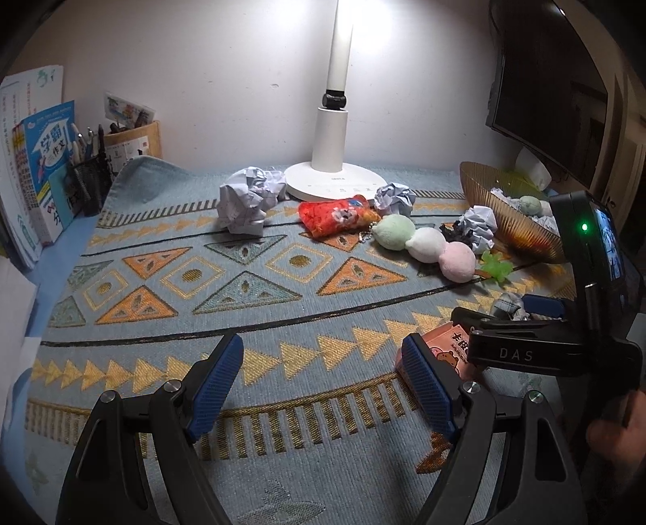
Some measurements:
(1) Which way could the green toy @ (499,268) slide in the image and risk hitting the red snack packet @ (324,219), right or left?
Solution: left
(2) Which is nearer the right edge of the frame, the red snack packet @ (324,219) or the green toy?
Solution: the green toy
